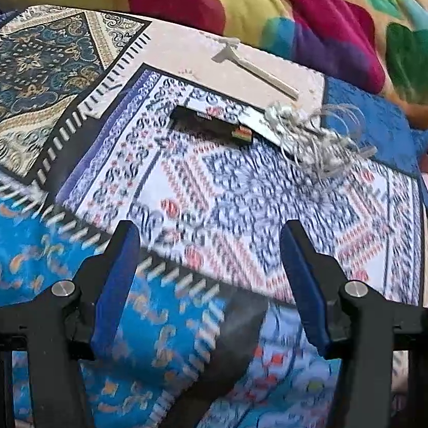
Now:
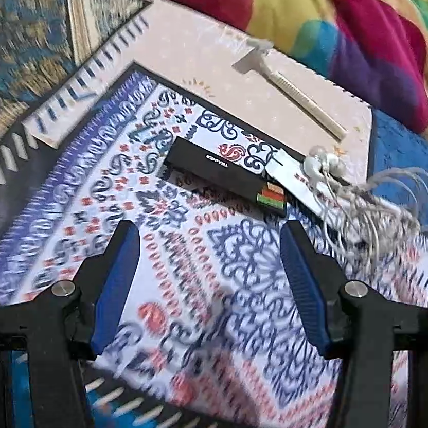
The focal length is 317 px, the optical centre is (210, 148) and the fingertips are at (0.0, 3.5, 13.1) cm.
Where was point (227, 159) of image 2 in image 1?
[211, 115]
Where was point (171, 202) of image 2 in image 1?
[176, 142]
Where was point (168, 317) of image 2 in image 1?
[180, 208]
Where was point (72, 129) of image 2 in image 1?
[109, 107]
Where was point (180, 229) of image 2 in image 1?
[184, 157]
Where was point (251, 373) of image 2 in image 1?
[240, 247]
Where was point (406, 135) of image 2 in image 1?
[358, 93]
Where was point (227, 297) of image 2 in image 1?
[218, 196]
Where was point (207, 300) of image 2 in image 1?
[205, 198]
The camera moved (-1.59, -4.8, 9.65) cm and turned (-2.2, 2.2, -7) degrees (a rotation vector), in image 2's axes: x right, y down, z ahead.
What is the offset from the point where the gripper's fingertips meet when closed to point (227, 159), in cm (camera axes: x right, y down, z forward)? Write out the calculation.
Same point in image 1: (211, 115)
Lens distortion: small
Without the rotation = (211, 115) rotated by (2.2, -2.2, 7) degrees = (204, 102)
Parallax in y = 102 − 159 = -57 px
Pixels from centre = 102 − 148 = -46 px
Depth = (focal length × move down − pixels from centre × move ahead) / parallax = (317 × (-4.8) − (-46) × 9.65) / (-57) = (-1521.6 − (-443.9)) / (-57) = -1077.7 / (-57) = 18.9 cm
Right of the camera = (x − centre x) × depth / focal length = (227 − 210) × 18.9 / 317 = 1.0 cm
Down from the camera = (y − centre y) × depth / focal length = (159 − 148) × 18.9 / 317 = 0.7 cm
Offset = (right, down, depth) − fingertips = (1.0, 0.7, 18.9) − (0.0, 3.5, 13.1) = (1.0, -2.8, 5.8) cm
Between the fingers? no
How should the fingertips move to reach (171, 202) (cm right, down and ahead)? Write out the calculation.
Same point in image 1: (176, 142)
Lens distortion: small
Without the rotation = (176, 142) rotated by (2.2, -2.2, 7) degrees = (165, 125)
Parallax in y = 125 − 202 = -77 px
Pixels from centre = 125 − 148 = -23 px
Depth = (focal length × move down − pixels from centre × move ahead) / parallax = (317 × (-4.8) − (-23) × 9.65) / (-77) = (-1521.6 − (-221.95)) / (-77) = -1299.65 / (-77) = 16.9 cm
Right of the camera = (x − centre x) × depth / focal length = (171 − 210) × 16.9 / 317 = -2.1 cm
Down from the camera = (y − centre y) × depth / focal length = (202 − 148) × 16.9 / 317 = 2.9 cm
Offset = (right, down, depth) − fingertips = (-2.1, 2.9, 16.9) − (0.0, 3.5, 13.1) = (-2.1, -0.6, 3.8) cm
Between the fingers? no
